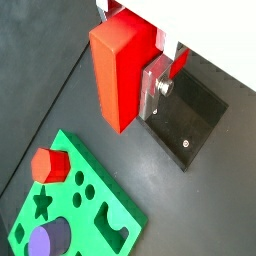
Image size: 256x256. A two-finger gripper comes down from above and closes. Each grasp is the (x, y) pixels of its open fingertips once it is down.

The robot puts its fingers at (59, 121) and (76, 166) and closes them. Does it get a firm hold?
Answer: No

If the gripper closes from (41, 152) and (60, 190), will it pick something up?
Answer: Yes

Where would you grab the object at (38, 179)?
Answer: [[52, 190], [55, 142]]

